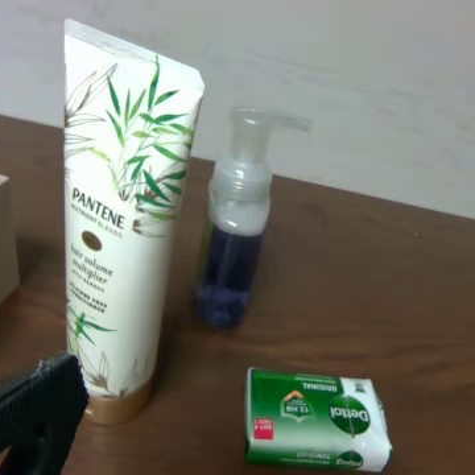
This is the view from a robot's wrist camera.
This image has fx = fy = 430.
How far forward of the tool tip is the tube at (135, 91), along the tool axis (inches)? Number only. 4.0
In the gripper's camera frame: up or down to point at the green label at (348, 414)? down
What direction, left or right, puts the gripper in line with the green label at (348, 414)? right
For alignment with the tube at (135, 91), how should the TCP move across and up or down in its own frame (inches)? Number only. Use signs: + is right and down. (-2.3, -2.1)
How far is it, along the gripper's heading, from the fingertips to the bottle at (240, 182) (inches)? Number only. 8.2
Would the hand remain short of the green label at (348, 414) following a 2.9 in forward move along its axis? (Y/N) Y
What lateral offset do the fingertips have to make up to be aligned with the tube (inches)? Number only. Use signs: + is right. -2.3
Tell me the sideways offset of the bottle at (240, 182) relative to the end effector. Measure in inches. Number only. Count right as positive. -1.2
